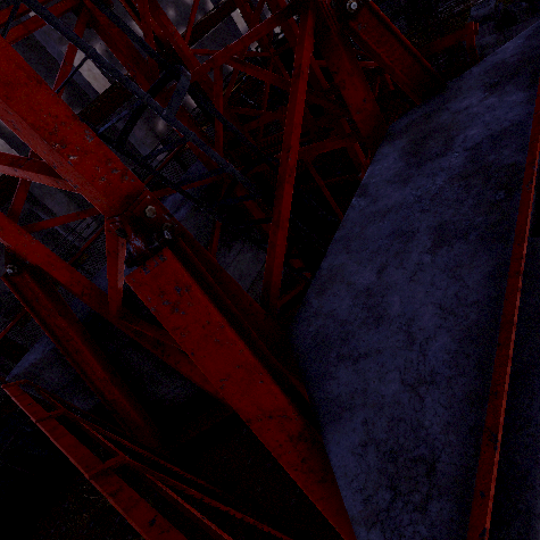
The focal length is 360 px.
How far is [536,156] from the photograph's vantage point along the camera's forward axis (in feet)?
4.92

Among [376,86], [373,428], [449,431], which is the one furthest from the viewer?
[376,86]

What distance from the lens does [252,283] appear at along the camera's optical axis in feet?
18.7

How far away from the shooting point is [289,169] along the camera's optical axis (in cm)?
250

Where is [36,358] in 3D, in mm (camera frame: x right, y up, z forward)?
(-2741, -1040, 4378)

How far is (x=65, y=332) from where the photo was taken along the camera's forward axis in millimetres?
3948

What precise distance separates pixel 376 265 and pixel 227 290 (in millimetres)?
906

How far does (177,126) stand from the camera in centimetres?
207

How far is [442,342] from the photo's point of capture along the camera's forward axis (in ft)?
5.37

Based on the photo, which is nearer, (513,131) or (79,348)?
(513,131)

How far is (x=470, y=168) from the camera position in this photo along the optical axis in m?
2.28

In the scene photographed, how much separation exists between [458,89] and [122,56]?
3.54 metres

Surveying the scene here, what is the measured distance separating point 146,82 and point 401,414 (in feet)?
14.3

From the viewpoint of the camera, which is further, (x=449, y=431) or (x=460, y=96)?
(x=460, y=96)

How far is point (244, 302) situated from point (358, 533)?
1.19 m

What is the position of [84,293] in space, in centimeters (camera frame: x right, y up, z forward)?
(-186, -24, 371)

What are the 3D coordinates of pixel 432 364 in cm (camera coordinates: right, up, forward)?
(72, -41, 160)

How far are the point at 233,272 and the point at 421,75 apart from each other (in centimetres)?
342

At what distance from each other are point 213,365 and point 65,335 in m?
3.02

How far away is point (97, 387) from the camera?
14.6 feet

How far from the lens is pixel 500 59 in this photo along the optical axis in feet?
9.65

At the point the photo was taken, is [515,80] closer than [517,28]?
Yes

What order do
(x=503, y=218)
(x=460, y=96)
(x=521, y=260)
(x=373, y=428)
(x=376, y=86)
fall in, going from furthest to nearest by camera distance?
(x=376, y=86), (x=460, y=96), (x=503, y=218), (x=373, y=428), (x=521, y=260)
